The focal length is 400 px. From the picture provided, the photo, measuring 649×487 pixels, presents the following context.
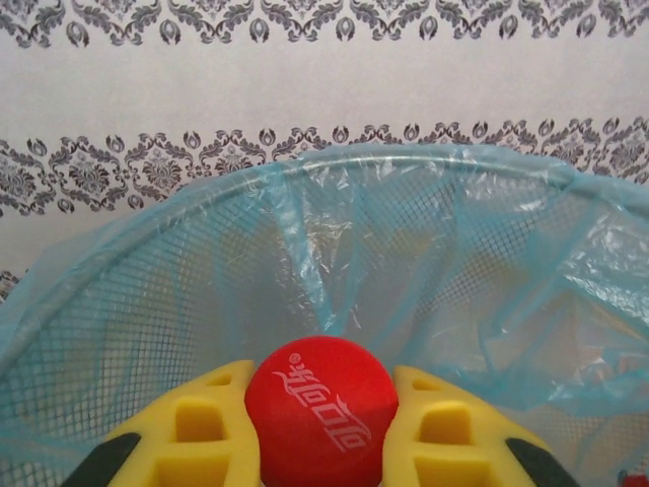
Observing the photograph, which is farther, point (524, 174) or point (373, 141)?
point (373, 141)

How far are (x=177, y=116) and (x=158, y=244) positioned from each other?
189mm

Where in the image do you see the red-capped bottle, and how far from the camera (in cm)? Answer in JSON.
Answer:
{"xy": [322, 407], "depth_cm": 7.2}

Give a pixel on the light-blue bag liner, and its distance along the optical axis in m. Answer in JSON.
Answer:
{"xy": [426, 264], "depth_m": 0.199}

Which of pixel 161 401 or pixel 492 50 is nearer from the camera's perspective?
pixel 161 401

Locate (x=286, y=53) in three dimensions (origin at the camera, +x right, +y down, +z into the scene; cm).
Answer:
(-2.2, -13.8, 28.3)

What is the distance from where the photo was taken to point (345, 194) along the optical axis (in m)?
0.19

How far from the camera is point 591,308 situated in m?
0.15

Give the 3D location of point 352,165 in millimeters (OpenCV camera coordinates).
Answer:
(17, -39, 193)

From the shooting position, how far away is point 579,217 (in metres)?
0.17

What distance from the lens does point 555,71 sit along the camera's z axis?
1.015 ft

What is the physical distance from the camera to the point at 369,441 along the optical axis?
0.07 m

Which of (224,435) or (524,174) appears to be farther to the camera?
(524,174)

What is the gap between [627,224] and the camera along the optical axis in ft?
0.51

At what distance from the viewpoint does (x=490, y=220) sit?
0.608 feet

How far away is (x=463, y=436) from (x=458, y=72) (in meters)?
0.30

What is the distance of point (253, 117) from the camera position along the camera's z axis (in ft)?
1.02

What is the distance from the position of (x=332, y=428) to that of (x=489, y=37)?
1.021ft
